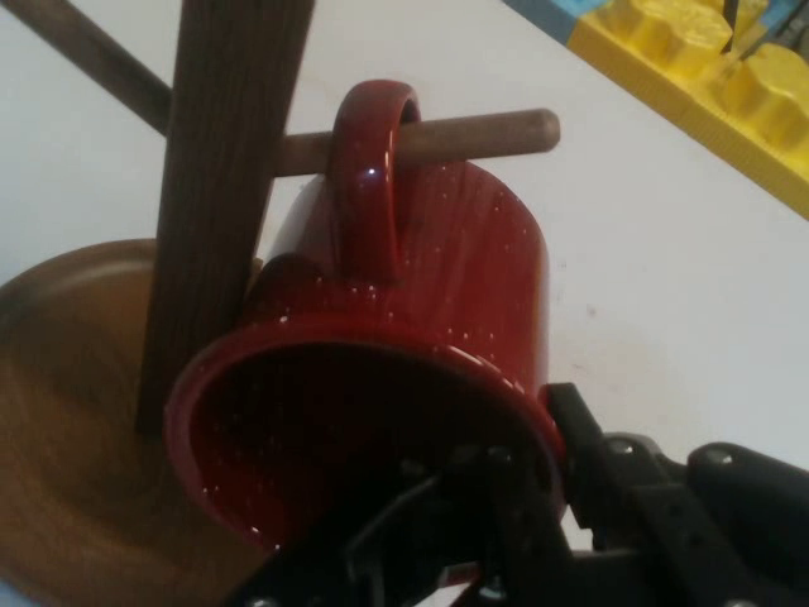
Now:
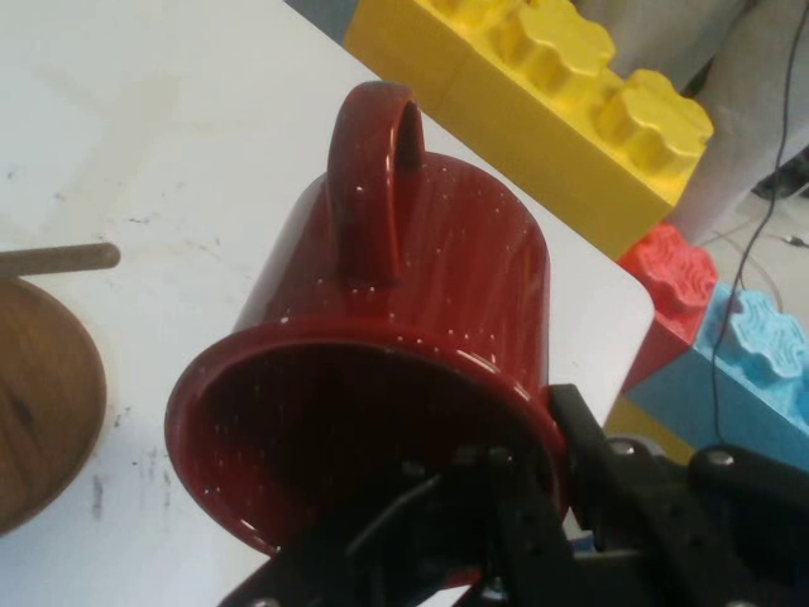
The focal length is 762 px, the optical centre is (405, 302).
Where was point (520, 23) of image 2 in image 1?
[750, 72]
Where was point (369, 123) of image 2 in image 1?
moved
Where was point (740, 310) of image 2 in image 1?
out of view
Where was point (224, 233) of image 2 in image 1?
hidden
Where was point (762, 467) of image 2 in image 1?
on the gripper
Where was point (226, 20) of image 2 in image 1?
[465, 26]
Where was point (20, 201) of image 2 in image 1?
hidden
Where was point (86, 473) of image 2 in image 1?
hidden
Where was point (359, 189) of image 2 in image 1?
moved
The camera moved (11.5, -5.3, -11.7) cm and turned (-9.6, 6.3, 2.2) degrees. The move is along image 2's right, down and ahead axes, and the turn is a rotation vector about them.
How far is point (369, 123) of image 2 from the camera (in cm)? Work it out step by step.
In image 1: it moved, so can't triangulate
Estimated depth ≈ 14.8 cm
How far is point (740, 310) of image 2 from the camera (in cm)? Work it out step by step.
In image 1: out of view, so can't triangulate
Estimated depth ≈ 105.4 cm
